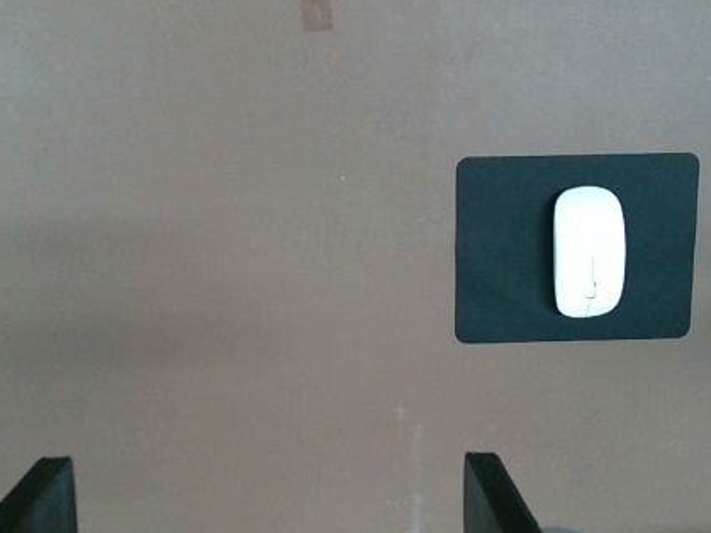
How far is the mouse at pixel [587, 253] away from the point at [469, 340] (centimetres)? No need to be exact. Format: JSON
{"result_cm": 12}
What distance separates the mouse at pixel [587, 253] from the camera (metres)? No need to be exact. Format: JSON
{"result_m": 0.56}
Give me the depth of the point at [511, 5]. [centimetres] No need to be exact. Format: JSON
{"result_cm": 53}
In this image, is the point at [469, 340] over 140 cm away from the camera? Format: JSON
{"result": false}
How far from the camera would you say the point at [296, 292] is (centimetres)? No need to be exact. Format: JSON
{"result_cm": 57}
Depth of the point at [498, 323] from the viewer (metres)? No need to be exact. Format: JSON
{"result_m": 0.59}
